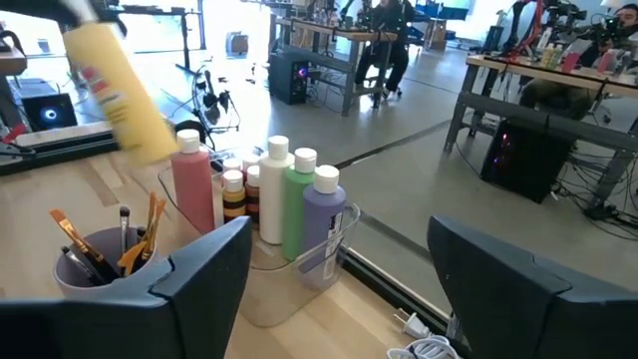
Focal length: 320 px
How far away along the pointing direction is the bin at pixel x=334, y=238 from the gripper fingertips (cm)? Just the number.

23.2

